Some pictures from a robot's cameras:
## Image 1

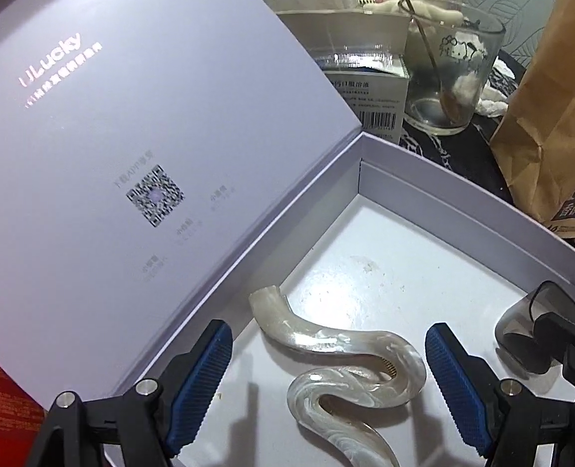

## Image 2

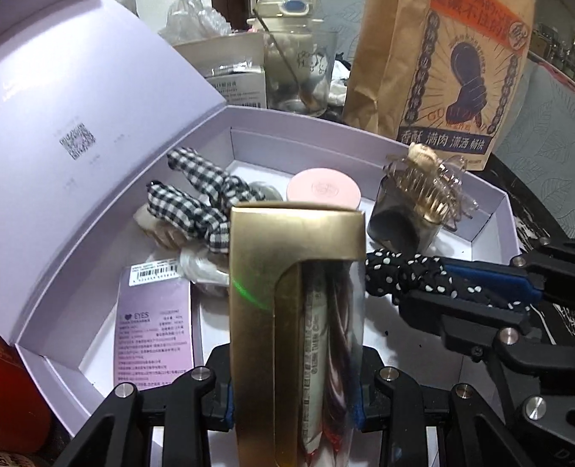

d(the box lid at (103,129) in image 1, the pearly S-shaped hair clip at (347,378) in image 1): 6 in
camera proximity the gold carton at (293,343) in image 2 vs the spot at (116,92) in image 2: The gold carton at (293,343) in image 2
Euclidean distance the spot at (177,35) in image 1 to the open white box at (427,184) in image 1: 6 in
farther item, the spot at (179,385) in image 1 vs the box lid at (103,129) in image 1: The box lid at (103,129) in image 1
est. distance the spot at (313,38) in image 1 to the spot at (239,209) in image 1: 6 in
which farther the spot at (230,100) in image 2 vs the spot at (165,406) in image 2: The spot at (230,100) in image 2
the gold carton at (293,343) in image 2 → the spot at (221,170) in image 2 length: 4 in
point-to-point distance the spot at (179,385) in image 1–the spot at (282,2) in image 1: 11 in
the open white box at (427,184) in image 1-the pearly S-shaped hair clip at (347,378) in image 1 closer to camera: The pearly S-shaped hair clip
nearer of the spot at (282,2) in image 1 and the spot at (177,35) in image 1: The spot at (177,35) in image 1
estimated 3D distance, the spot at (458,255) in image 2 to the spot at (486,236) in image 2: 1 in
